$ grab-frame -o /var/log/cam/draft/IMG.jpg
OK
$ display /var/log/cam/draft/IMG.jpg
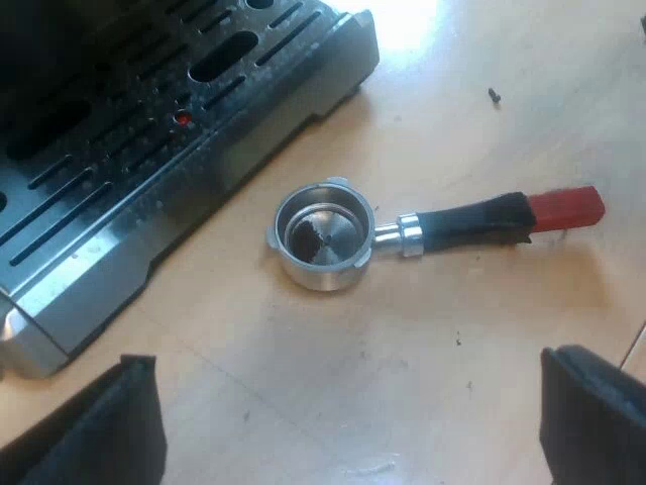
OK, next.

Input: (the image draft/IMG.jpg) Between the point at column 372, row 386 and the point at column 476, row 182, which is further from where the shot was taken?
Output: the point at column 476, row 182
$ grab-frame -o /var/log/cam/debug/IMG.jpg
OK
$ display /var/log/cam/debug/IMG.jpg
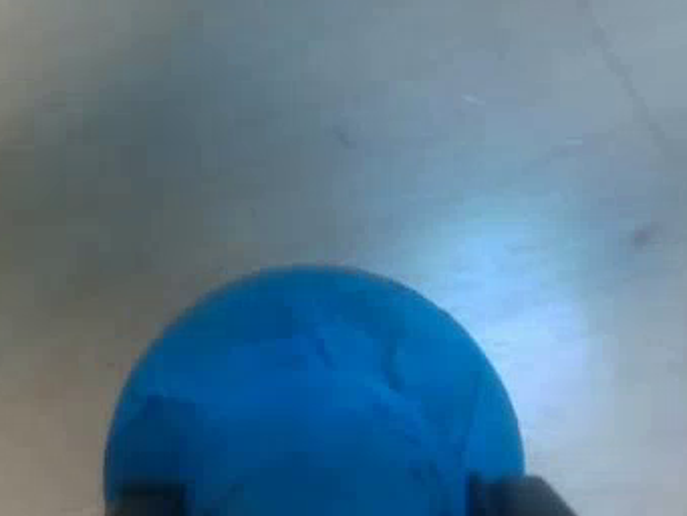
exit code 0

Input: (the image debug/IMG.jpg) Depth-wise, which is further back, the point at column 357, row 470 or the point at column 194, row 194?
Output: the point at column 194, row 194
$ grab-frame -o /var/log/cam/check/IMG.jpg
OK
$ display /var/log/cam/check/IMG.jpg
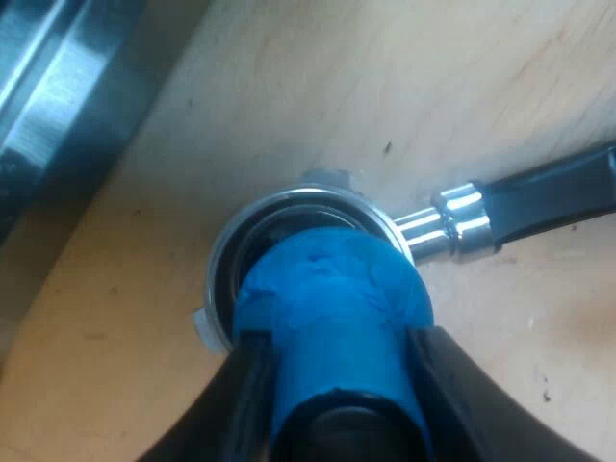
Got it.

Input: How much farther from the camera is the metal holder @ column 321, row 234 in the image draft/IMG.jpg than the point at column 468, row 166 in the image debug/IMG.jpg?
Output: 13.7 cm
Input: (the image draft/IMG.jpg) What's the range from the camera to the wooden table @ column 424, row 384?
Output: 34.6 cm
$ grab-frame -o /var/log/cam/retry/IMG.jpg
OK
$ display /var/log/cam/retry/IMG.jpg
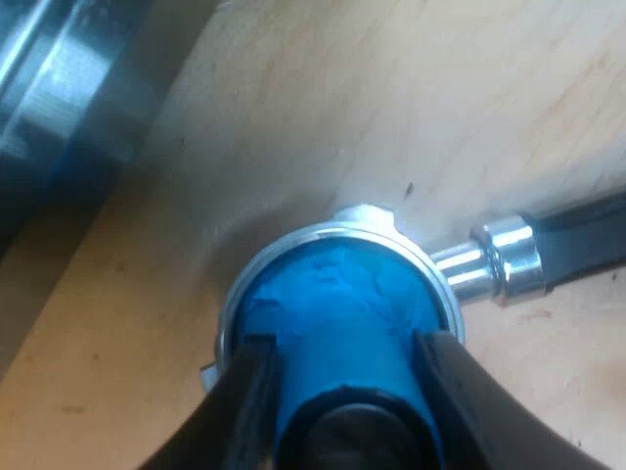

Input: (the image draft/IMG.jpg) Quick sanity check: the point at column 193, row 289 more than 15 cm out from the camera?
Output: yes
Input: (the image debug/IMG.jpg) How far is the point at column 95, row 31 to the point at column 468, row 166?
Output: 7.5 cm
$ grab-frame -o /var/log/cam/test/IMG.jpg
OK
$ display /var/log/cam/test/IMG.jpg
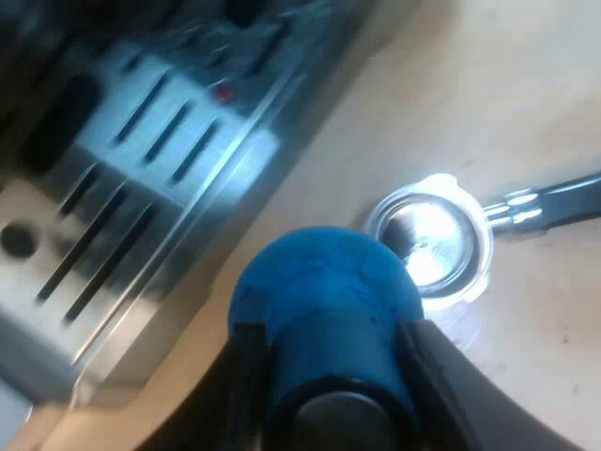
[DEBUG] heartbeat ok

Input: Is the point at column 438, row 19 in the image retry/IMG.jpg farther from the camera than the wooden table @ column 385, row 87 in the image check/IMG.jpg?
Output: no
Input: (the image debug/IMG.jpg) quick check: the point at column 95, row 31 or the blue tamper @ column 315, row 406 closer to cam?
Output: the blue tamper @ column 315, row 406
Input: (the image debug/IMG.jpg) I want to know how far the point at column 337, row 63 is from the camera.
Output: 23.3 cm
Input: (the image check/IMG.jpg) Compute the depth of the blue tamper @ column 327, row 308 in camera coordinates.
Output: 11.5 cm
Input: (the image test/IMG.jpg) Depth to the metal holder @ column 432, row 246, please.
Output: 28.6 cm
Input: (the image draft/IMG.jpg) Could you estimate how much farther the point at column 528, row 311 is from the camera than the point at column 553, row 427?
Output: 25.9 cm
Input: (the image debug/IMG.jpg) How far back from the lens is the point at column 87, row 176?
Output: 22.7 cm
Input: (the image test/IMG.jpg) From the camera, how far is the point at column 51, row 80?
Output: 26.0 cm
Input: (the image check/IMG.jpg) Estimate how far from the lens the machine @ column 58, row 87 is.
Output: 14.6 cm
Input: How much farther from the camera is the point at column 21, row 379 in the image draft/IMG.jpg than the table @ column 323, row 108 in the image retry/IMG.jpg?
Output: 16.1 cm
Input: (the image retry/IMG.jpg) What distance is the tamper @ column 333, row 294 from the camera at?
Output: 11.9 cm
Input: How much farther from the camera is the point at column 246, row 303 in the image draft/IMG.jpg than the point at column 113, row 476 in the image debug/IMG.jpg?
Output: 23.3 cm
